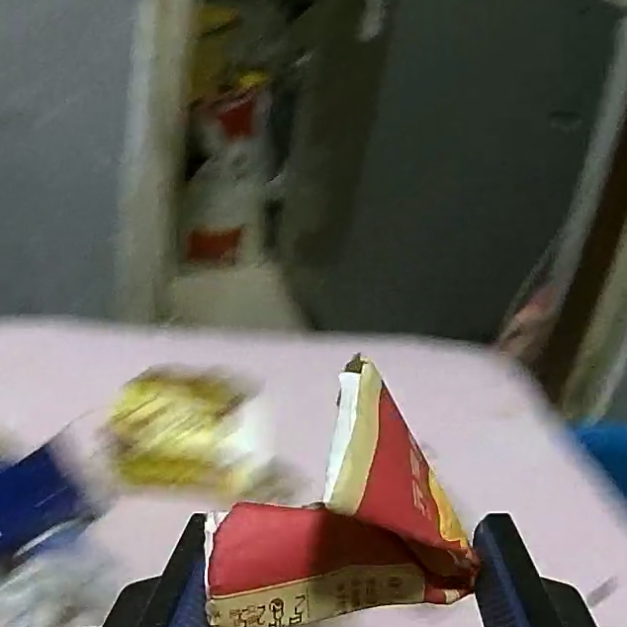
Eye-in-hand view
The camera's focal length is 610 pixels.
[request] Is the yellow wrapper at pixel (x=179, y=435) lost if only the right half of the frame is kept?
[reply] yes
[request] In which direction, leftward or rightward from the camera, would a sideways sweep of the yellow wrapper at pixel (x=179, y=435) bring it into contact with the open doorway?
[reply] rightward
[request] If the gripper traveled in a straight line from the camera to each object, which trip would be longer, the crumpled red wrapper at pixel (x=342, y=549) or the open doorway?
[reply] the open doorway
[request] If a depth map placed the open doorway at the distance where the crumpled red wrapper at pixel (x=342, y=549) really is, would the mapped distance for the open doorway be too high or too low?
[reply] too low
